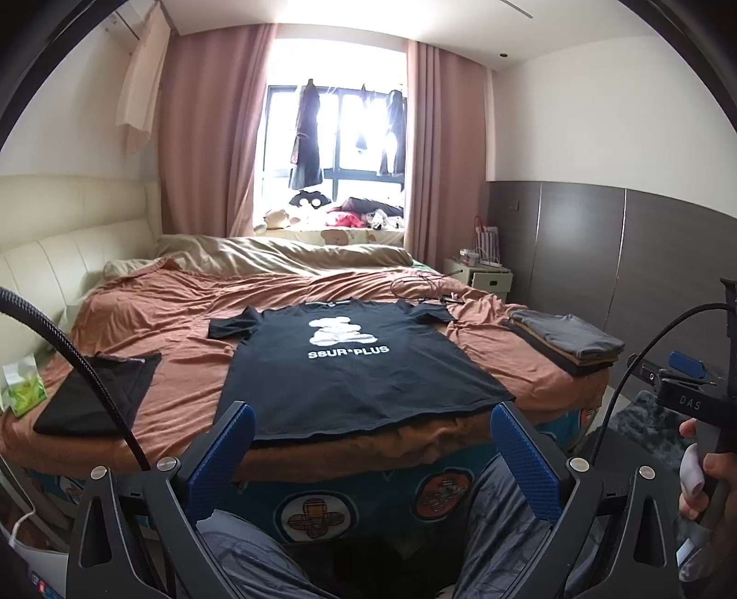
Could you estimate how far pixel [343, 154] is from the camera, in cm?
237.9 centimeters

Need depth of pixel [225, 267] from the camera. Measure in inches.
48.8 inches

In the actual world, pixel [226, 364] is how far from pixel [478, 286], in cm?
170.9 centimeters

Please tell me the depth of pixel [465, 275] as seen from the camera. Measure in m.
1.902 meters

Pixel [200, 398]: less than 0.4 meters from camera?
no

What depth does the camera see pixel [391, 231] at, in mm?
2106 millimeters

